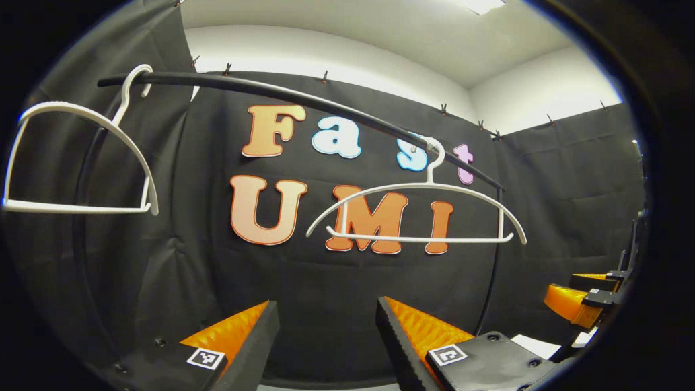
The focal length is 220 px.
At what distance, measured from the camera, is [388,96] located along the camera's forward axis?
1.14 meters

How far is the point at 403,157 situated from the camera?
106.2 centimetres

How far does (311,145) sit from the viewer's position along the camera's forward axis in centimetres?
96.7

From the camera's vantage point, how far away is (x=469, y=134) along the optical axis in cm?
124.8

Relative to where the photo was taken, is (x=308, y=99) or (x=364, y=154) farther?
(x=364, y=154)

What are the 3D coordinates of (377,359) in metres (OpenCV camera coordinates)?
(0.204, 1.009, 0.841)

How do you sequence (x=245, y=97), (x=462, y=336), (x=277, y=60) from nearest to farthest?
1. (x=462, y=336)
2. (x=245, y=97)
3. (x=277, y=60)

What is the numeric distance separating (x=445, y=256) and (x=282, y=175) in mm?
918

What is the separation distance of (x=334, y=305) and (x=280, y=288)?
0.26 meters

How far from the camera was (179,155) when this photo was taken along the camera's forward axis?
30.07 inches

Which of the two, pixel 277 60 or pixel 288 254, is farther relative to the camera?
pixel 277 60

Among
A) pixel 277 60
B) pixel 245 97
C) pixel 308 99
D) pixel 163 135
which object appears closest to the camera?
pixel 308 99

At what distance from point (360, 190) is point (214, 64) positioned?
4.655 feet

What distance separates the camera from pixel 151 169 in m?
0.57

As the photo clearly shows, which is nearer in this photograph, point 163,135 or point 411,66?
point 163,135

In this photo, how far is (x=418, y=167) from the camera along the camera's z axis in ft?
3.50

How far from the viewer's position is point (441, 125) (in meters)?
1.19

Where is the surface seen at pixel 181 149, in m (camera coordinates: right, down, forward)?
(-0.768, -0.264, 0.772)

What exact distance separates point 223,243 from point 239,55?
164.1 cm

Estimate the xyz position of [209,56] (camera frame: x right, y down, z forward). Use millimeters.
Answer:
(-993, -1236, 1046)

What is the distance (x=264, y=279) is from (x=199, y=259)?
321 mm

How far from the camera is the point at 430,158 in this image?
1.10 meters

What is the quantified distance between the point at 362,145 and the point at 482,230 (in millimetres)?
889
